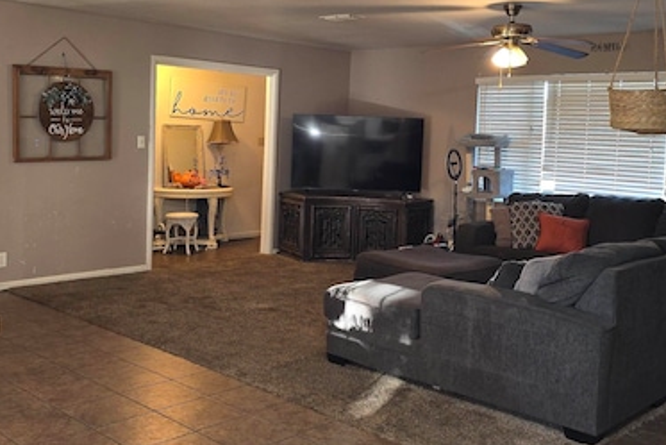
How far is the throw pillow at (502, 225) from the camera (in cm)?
687.9
